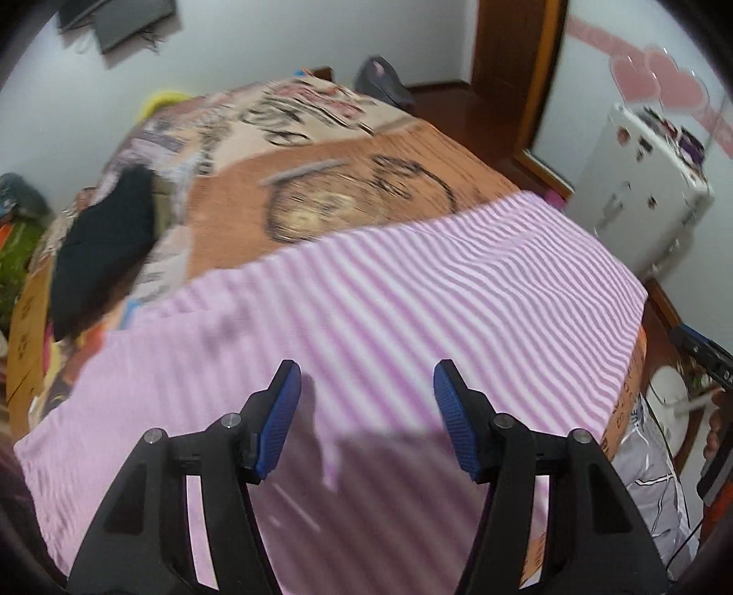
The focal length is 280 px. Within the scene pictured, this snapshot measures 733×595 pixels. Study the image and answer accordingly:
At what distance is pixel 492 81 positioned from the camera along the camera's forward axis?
1.536m

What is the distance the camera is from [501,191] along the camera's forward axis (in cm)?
32.2

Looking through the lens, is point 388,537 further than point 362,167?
No

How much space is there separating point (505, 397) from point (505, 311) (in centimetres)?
6.1

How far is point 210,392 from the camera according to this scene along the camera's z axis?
12.5cm

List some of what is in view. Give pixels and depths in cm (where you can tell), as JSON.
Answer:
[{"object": "patterned orange blanket", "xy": [348, 183], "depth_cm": 31.1}, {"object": "black garment", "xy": [101, 247]}, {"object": "pink-and-white striped pants", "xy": [390, 320], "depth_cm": 15.5}]

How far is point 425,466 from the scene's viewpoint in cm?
10.9

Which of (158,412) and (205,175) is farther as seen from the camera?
(205,175)

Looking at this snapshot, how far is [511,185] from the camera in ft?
1.083

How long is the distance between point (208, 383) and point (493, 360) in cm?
15.7

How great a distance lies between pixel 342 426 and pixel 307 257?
0.341 ft

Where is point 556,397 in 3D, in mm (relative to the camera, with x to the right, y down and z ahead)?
(116, 62, 135)

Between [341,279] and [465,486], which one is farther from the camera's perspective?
[341,279]

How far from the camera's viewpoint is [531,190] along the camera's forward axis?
1.062 metres

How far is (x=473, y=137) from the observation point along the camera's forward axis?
1307mm

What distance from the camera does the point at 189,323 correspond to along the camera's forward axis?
14.1cm

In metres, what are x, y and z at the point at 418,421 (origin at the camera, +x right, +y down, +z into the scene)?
(0.024, 0.058, 0.120)

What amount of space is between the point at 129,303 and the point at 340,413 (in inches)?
10.29
